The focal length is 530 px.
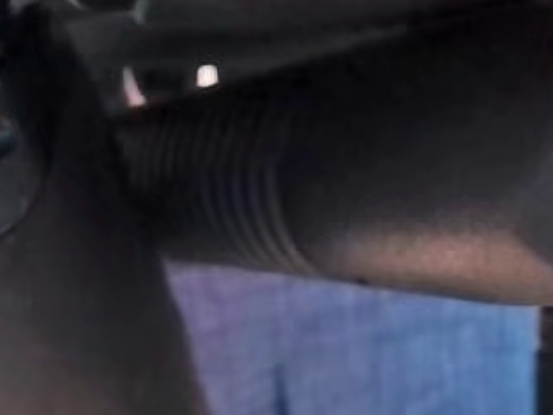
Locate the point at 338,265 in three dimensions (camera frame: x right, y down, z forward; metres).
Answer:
(0.007, 0.007, 0.066)

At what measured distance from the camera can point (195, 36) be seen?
70 mm

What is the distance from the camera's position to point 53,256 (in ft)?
0.19

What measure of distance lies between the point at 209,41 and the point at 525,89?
38mm

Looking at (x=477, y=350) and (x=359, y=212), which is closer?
(x=359, y=212)

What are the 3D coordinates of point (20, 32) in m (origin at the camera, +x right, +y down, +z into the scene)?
(-0.027, -0.019, 0.054)

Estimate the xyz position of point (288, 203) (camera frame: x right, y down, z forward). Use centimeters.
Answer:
(0.1, 0.0, 6.5)

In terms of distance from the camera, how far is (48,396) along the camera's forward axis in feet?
0.20

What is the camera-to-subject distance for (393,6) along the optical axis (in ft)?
0.19

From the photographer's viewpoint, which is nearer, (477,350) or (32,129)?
(32,129)

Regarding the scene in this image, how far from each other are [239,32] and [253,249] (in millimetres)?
27

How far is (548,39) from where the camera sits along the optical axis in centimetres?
5.6

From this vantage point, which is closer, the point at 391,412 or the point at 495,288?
the point at 495,288

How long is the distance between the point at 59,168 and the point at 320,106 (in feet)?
0.10

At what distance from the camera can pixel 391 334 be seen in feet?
1.06

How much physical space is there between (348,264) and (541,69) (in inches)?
1.05

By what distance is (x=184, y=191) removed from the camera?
0.233 feet

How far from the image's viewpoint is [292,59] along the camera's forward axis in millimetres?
70

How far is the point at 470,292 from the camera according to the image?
62mm

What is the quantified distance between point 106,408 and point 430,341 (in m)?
0.31

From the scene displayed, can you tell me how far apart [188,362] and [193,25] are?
0.05 m
